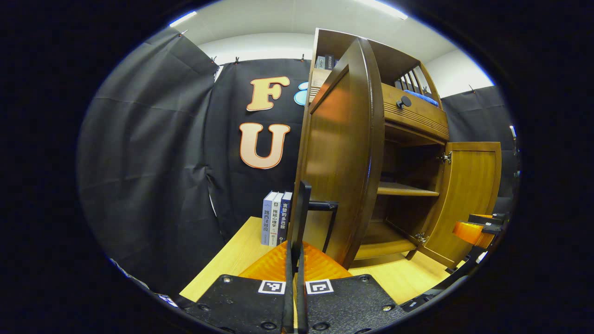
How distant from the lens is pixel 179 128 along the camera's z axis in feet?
1.97

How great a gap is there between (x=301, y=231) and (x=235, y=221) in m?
0.99

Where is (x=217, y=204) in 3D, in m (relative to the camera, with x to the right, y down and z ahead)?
(-0.530, 0.269, 0.881)

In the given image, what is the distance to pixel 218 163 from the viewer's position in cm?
85.6

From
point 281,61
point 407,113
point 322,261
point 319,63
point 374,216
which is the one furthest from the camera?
point 281,61

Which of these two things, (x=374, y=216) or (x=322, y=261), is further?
(x=374, y=216)

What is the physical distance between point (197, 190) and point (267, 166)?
478mm

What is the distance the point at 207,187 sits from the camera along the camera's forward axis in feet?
2.73

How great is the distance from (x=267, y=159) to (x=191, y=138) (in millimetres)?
495

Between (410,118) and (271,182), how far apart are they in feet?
2.58

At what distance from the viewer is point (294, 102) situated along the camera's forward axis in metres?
0.82

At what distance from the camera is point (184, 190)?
67.2cm

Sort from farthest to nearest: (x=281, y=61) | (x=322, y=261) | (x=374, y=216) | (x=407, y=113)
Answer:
(x=281, y=61), (x=374, y=216), (x=407, y=113), (x=322, y=261)

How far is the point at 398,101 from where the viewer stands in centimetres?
28.8

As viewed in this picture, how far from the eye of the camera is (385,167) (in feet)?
2.04

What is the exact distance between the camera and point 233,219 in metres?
0.92

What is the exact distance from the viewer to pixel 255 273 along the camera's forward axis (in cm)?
7.2

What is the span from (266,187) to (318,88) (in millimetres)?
713

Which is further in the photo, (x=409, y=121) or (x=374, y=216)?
(x=374, y=216)

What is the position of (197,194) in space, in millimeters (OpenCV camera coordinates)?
(-606, 174, 760)

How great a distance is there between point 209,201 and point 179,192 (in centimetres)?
23.2

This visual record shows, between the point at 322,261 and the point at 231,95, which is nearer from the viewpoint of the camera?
the point at 322,261

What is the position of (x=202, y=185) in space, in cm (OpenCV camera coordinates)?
(-59.0, 11.4, 79.3)
